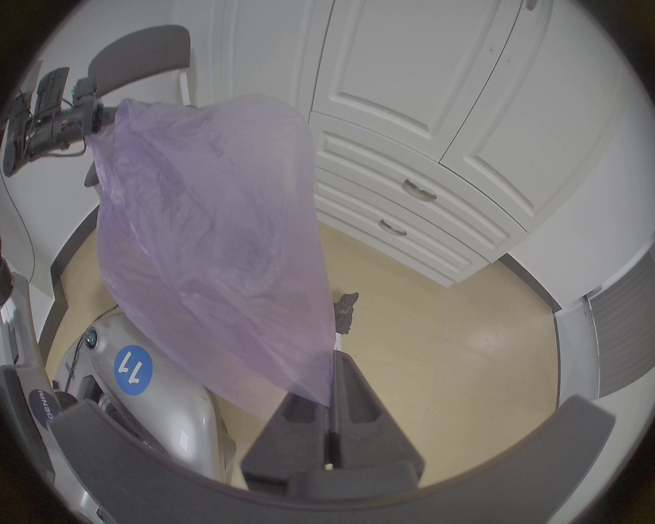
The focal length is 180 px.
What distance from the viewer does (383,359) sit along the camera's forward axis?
54.0 centimetres

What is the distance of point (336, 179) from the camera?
58.9cm

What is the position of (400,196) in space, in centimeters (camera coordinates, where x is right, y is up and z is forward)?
(23.7, 21.3, 53.0)

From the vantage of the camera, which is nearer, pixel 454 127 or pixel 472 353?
pixel 454 127

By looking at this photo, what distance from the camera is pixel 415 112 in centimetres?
33.2

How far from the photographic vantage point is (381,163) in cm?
47.8

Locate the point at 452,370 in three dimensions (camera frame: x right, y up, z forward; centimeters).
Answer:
(50.3, -43.3, 55.1)

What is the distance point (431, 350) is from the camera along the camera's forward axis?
584mm

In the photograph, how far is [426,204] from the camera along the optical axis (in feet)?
1.667

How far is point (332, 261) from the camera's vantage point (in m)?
0.705

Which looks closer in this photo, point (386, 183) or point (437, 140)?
point (437, 140)

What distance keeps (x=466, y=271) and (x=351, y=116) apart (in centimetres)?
70.5

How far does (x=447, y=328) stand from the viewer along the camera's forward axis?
647 mm

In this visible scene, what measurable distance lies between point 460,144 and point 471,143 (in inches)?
1.20

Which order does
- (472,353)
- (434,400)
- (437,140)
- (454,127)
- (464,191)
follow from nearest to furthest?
(454,127)
(437,140)
(464,191)
(434,400)
(472,353)

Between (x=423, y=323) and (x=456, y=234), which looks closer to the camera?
(x=456, y=234)

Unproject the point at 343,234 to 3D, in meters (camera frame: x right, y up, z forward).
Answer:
(0.073, 0.126, 0.791)

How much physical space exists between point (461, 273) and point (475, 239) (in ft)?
0.641

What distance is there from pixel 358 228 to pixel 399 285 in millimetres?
297

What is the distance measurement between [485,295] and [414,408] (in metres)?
0.765

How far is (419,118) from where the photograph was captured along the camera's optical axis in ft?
1.113

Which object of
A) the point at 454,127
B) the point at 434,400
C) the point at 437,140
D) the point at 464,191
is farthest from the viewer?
the point at 434,400

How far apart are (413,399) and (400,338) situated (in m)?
0.226
